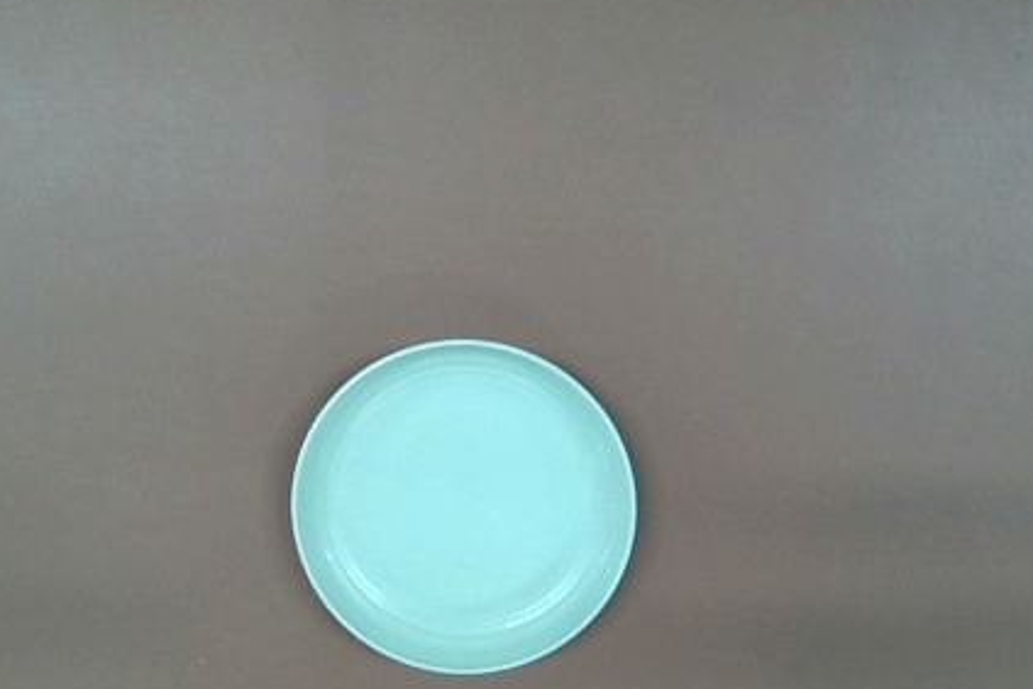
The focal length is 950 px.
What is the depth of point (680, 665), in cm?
58.7
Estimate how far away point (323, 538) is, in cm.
56.0
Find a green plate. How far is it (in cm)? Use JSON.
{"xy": [465, 482], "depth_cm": 55.9}
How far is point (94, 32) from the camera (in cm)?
51.2
